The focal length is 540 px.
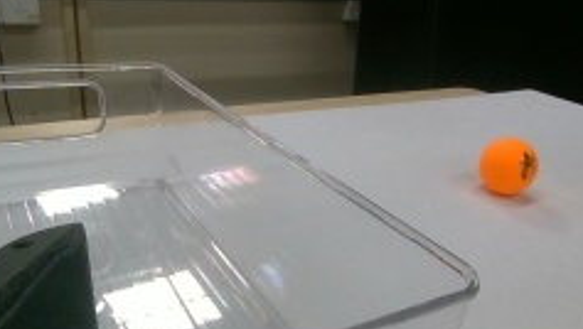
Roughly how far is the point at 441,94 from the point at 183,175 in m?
0.521

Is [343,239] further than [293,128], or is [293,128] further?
[293,128]

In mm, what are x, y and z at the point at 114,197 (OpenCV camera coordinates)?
(-108, 21, 325)

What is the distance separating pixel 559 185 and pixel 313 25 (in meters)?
1.513

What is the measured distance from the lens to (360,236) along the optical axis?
0.169 m

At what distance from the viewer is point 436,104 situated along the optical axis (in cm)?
59.8

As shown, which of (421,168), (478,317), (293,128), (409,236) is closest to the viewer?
(409,236)

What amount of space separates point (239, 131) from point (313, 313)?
8.3 cm

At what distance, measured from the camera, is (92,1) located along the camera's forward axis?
57.55 inches

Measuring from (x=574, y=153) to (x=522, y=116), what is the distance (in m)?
0.107

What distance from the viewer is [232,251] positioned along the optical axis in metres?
0.266

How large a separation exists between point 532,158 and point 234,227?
0.733 ft

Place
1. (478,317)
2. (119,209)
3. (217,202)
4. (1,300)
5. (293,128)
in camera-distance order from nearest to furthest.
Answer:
(1,300), (478,317), (217,202), (119,209), (293,128)

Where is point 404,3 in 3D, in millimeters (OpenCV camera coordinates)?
(301, -426, 1457)

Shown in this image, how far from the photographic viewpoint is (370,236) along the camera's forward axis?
0.539 ft

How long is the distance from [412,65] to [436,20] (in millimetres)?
133

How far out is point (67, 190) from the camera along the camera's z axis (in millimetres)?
327

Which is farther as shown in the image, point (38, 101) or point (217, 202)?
point (38, 101)

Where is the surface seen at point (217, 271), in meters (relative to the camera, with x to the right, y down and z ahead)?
(-0.037, 0.053, 0.262)

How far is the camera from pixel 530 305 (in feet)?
0.849

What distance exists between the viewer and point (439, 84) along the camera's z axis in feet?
5.015

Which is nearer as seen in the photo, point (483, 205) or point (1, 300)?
point (1, 300)

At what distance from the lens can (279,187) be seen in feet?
0.688
